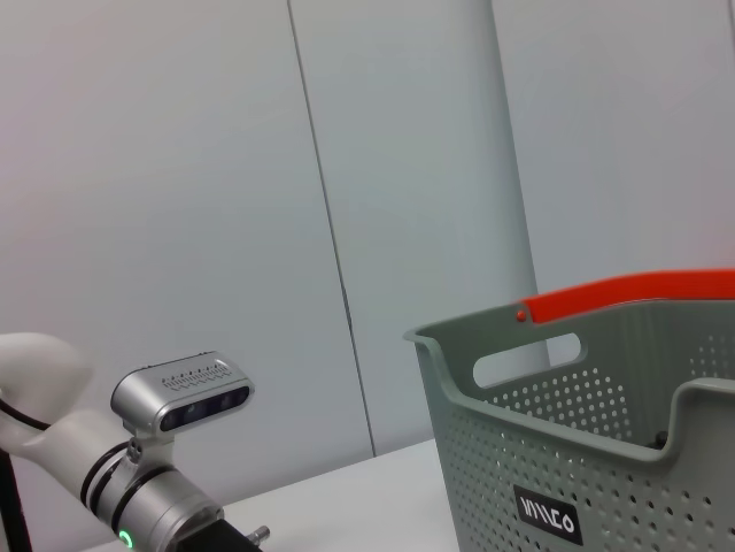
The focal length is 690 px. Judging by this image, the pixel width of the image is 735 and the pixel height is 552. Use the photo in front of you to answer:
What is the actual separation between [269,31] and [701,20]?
1.481ft

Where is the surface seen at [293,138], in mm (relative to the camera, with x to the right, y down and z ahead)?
(-96, -165, 821)

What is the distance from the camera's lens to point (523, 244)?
94.5 centimetres

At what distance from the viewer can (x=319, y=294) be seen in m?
0.847

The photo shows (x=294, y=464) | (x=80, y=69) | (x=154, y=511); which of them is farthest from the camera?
(x=294, y=464)

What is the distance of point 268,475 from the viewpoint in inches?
32.82

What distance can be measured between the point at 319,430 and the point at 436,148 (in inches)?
15.11

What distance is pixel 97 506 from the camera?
0.488 meters

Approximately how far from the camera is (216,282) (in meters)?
0.800

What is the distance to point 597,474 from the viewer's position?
1.131 feet

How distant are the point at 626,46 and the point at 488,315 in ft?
1.116

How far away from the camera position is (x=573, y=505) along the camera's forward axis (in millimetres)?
368

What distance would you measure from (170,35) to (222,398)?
17.89 inches

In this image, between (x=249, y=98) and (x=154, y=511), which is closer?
(x=154, y=511)

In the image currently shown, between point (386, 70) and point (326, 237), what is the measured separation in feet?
0.717

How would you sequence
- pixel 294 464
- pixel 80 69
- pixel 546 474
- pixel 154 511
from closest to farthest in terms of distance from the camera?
pixel 546 474, pixel 154 511, pixel 80 69, pixel 294 464

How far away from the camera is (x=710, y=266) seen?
677 mm

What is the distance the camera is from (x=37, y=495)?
0.739m

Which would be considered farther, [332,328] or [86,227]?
[332,328]

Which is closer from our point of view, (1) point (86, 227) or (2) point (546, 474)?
(2) point (546, 474)

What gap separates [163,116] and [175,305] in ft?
0.684

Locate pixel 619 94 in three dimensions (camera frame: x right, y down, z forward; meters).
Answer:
(0.256, -0.192, 0.735)

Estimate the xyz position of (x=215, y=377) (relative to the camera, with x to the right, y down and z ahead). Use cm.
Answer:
(-11.6, 7.3, 50.8)
